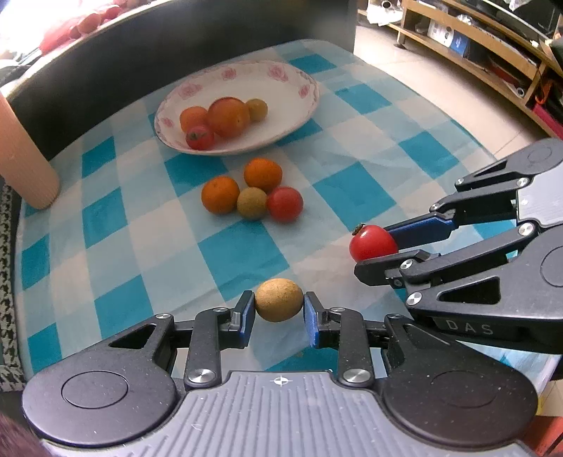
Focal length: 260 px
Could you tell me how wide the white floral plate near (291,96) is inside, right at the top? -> ~6.9 inches
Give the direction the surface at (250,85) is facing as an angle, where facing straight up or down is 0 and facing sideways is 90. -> ~13°
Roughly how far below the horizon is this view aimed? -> ~62°
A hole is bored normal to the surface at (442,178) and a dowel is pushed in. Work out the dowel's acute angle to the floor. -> ~90°
